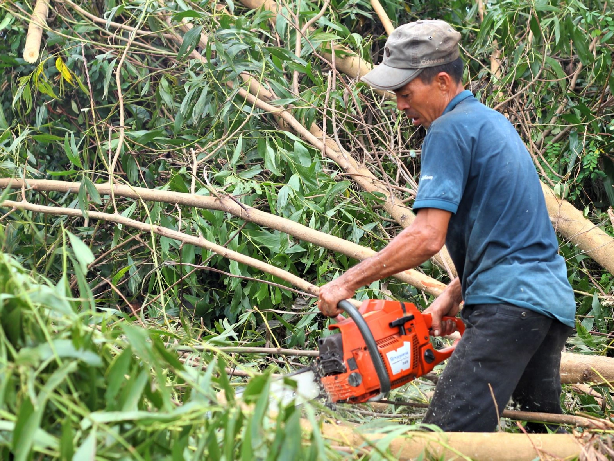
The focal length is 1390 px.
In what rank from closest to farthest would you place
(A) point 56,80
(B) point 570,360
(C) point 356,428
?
1. (C) point 356,428
2. (B) point 570,360
3. (A) point 56,80

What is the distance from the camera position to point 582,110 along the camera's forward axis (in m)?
8.25

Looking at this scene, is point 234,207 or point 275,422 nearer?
point 275,422

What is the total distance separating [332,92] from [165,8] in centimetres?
110

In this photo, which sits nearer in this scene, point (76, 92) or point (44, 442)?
point (44, 442)

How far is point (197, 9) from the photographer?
323 inches

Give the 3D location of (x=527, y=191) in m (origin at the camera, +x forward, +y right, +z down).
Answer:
(4.63, 0.74, -0.13)

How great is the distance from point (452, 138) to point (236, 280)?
277 centimetres

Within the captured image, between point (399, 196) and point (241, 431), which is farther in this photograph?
point (399, 196)

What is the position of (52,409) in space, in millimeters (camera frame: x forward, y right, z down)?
(2975, -544, 383)

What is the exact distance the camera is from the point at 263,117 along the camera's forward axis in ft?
27.4

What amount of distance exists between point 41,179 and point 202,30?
1222mm

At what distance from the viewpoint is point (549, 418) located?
488 centimetres

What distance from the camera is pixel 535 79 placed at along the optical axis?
26.8 ft

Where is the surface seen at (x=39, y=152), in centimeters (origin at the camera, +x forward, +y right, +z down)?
(916, -176, -52)

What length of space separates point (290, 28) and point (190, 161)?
1.15 metres

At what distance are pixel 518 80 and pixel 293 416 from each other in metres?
6.02

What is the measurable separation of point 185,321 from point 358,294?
1270mm

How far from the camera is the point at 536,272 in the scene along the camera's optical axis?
181 inches

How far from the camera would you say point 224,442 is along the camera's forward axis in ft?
9.77

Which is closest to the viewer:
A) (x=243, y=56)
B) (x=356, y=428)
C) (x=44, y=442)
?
(x=44, y=442)

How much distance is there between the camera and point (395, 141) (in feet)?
29.5

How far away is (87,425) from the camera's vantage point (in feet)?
9.24
